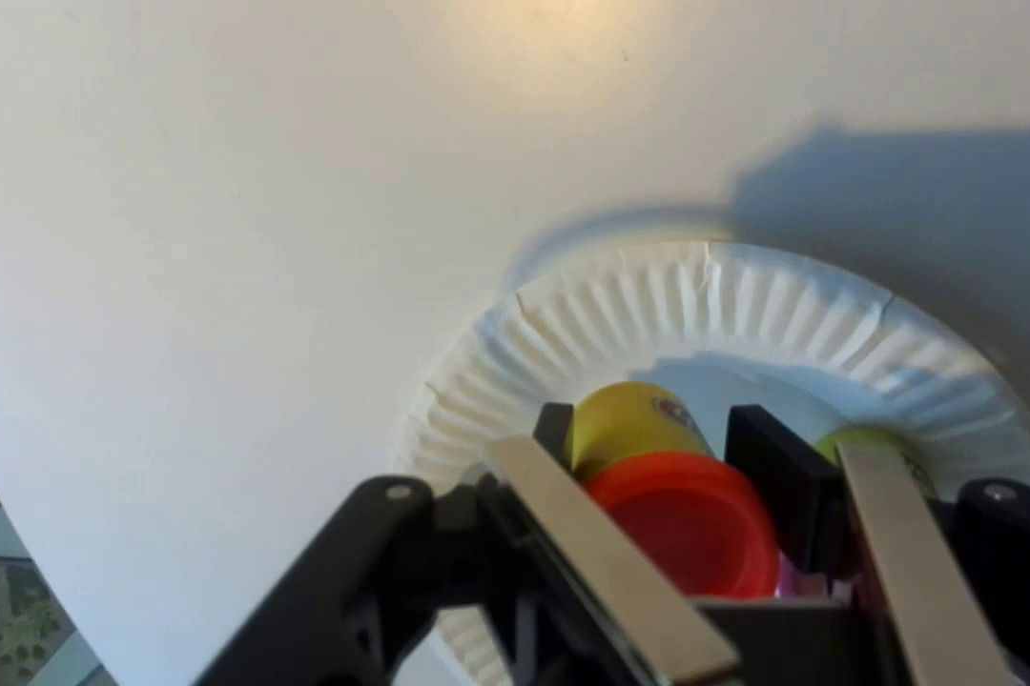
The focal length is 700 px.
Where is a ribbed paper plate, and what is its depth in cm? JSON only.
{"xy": [732, 322], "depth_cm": 21.7}
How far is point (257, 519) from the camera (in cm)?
31.0
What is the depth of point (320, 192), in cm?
24.4
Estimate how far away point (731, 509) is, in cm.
12.9
